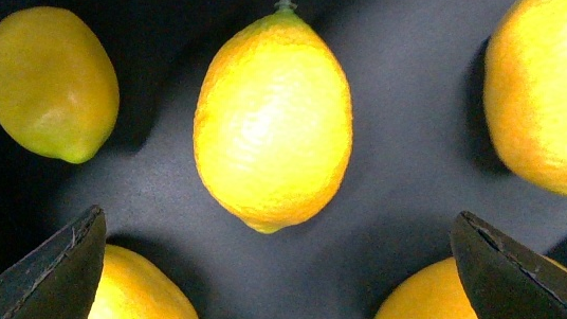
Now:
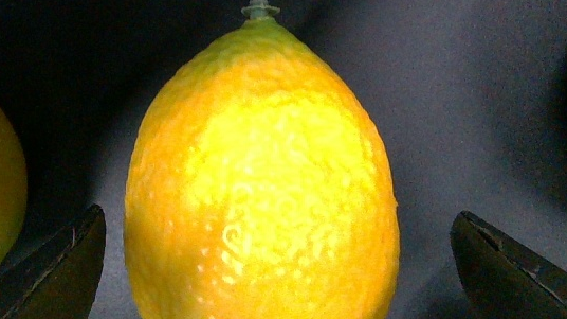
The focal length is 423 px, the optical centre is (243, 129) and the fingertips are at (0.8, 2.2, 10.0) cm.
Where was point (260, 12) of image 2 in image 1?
[285, 6]
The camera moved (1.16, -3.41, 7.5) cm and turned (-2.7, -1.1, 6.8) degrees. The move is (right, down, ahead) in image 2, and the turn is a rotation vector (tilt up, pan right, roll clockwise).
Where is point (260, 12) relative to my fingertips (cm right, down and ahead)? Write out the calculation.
Match in image 1: (285, 6)
Lens distortion: small
Without the rotation = (285, 6) rotated by (2.7, 1.1, -6.8) degrees = (278, -21)
Parallax in y = -21 - 12 = -33 px
Pixels from centre = -21 - 129 = -150 px
Depth = (focal length × move down - pixels from centre × move ahead) / parallax = (423 × (-3.41) - (-150) × 7.5) / (-33) = (-1442.43 - (-1125)) / (-33) = -317.43 / (-33) = 9.6 cm
Right of the camera = (x - centre x) × depth / focal length = (260 - 243) × 9.6 / 423 = 0.4 cm
Down from the camera = (y - centre y) × depth / focal length = (12 - 129) × 9.6 / 423 = -2.7 cm
Offset = (right, down, depth) - fingertips = (0.4, -2.7, 9.6) - (0.8, 2.2, 10.0) = (-0.4, -4.9, -0.4) cm
Between the fingers? no
